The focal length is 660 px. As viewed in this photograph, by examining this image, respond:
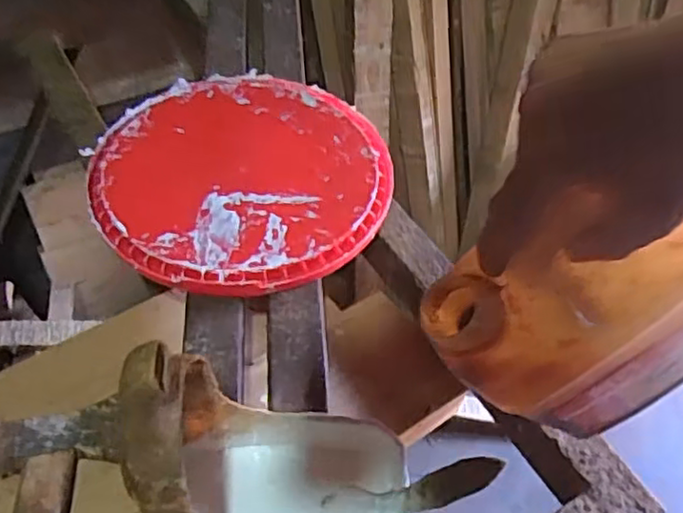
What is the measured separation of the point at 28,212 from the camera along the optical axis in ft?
4.160

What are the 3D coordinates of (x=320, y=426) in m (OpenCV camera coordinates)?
(-0.014, 0.114, 0.437)

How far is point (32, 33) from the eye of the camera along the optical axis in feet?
3.298

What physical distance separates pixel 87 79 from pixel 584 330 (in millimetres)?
1047

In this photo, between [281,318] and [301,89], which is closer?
[281,318]

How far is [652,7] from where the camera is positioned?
1508 millimetres

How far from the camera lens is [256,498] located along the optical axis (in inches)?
16.96

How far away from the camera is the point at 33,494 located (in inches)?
18.96

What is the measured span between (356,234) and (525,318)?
0.948 ft

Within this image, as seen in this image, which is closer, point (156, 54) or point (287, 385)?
point (287, 385)

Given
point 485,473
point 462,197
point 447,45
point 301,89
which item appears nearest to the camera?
point 485,473

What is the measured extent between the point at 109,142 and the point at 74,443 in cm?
31.2

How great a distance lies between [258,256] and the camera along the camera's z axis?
0.588 metres

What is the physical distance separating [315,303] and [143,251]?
160mm

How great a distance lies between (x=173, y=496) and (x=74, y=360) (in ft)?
1.161

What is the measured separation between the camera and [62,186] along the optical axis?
1284mm

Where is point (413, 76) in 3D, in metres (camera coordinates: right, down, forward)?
(0.142, -0.351, 1.325)

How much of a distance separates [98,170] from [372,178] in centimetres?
27.1

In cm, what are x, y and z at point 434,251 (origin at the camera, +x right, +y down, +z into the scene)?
(9.4, -0.5, 67.1)

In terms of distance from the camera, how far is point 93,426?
1.723 feet

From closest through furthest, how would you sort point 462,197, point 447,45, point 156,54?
point 156,54 → point 447,45 → point 462,197

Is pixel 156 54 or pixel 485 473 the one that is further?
pixel 156 54

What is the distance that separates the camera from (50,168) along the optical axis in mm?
1293
